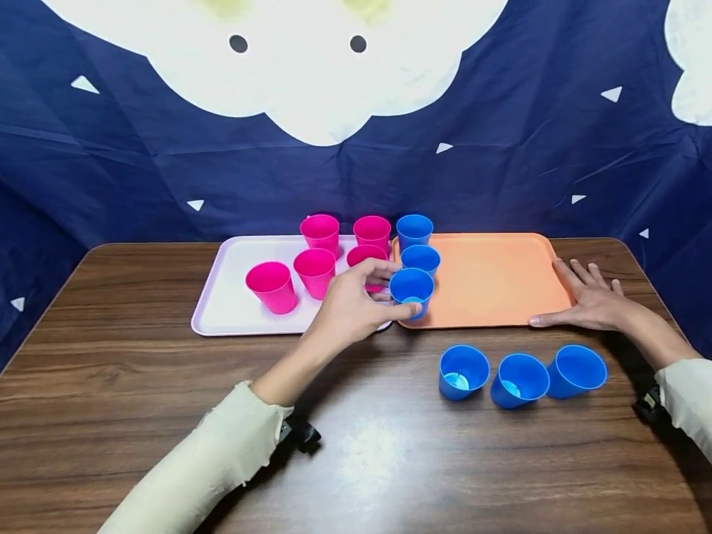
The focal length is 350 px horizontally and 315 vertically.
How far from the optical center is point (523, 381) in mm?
449

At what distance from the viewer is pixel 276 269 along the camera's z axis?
20.80 inches

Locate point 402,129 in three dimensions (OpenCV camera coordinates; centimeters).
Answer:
(6.6, -21.3, 48.2)

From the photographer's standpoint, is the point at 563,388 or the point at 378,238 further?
the point at 378,238

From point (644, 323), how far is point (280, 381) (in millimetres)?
457

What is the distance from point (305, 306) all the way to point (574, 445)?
17.41 inches

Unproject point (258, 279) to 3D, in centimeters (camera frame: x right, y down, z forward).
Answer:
(-13.6, 2.0, 52.3)

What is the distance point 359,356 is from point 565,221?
1.532 feet

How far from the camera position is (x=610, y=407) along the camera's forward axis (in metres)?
0.44

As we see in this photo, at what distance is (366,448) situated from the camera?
0.44 meters

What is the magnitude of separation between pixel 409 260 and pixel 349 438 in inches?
11.03

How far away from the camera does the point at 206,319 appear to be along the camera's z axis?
22.50 inches

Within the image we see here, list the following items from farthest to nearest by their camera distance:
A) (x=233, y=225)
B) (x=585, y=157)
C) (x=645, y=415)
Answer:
(x=233, y=225), (x=585, y=157), (x=645, y=415)

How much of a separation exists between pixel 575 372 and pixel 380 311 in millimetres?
262

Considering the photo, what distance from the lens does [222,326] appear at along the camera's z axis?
567mm

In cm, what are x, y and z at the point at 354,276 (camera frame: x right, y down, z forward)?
(-0.1, 1.2, 42.7)

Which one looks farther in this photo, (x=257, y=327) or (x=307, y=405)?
(x=257, y=327)

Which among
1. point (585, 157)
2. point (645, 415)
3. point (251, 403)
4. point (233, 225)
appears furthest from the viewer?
point (233, 225)

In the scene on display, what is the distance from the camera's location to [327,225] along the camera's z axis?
584mm

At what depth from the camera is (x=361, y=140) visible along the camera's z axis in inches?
20.02

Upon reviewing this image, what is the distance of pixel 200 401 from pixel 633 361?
2.080ft

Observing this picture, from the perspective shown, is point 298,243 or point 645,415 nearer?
point 645,415

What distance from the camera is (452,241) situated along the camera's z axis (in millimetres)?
662
